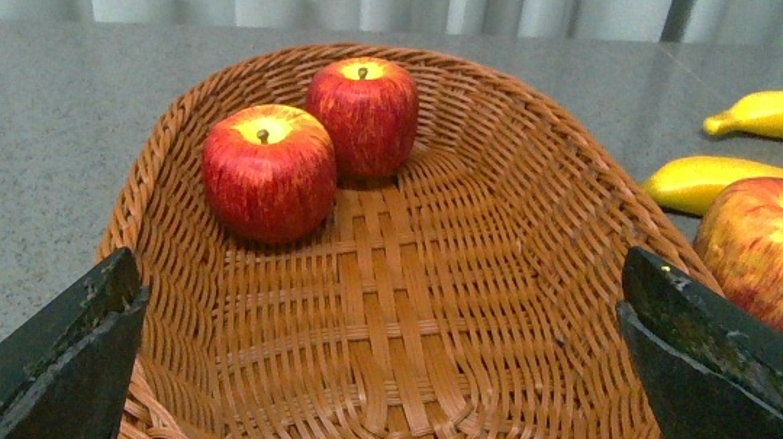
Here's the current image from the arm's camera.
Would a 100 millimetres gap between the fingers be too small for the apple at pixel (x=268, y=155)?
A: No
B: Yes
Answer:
A: No
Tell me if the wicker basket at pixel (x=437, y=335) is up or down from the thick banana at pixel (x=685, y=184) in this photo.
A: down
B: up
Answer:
A: down
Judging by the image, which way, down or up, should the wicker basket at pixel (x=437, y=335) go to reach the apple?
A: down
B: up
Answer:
B: up
